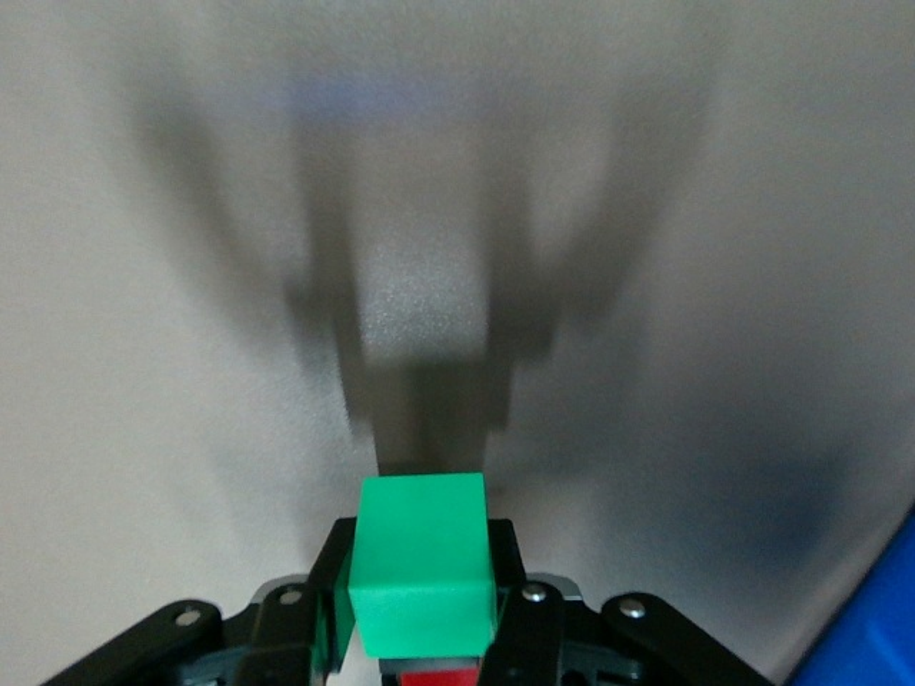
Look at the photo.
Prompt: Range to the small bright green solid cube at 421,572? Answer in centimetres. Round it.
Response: The depth is 13 centimetres.

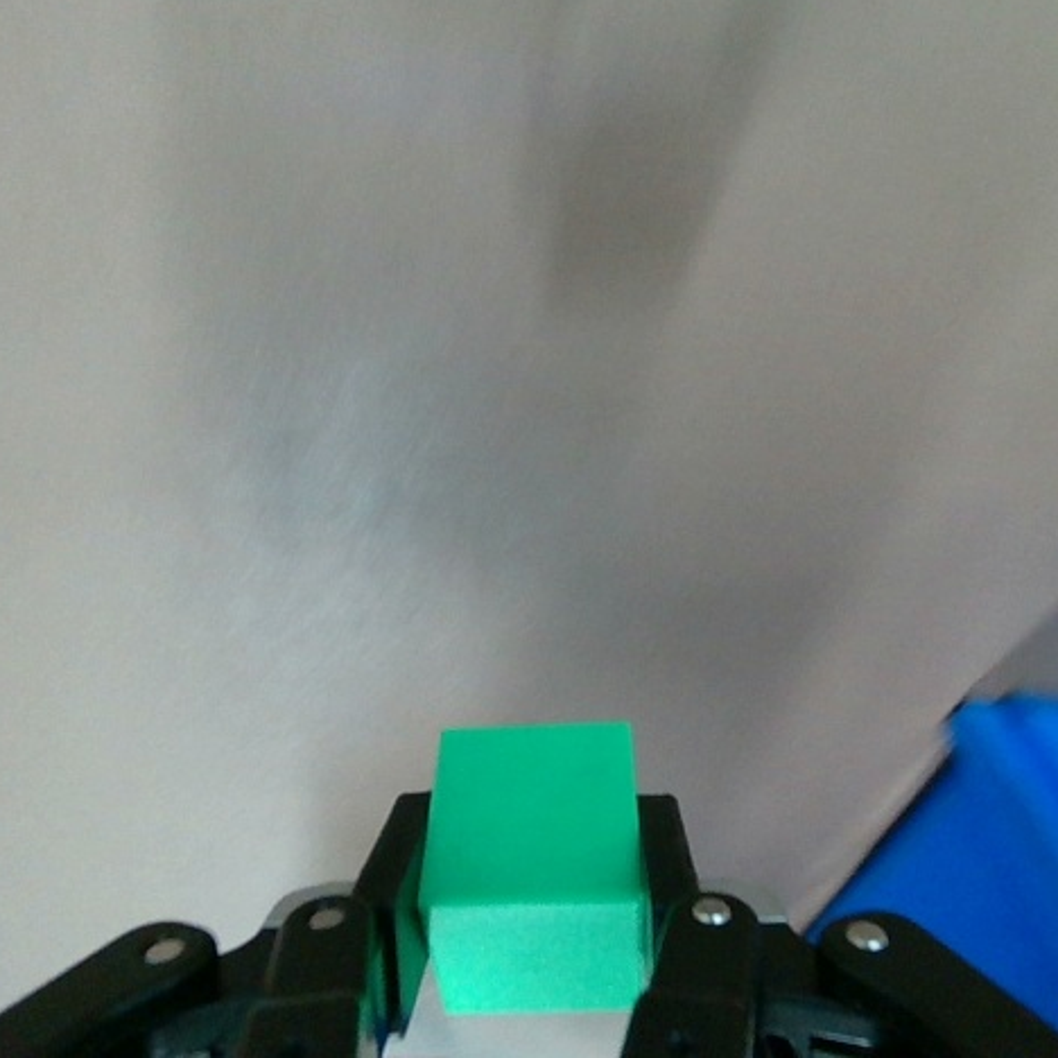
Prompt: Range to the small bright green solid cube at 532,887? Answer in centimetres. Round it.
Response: The depth is 13 centimetres.

